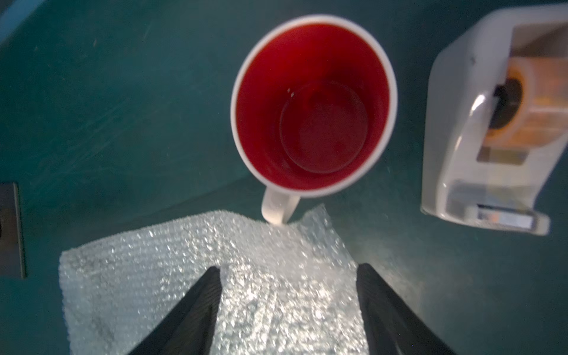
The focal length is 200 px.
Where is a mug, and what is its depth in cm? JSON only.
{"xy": [314, 100], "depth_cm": 17.3}
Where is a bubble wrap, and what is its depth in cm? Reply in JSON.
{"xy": [288, 307], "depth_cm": 19.4}
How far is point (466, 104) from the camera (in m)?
0.11
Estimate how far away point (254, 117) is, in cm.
13.1
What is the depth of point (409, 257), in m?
0.16
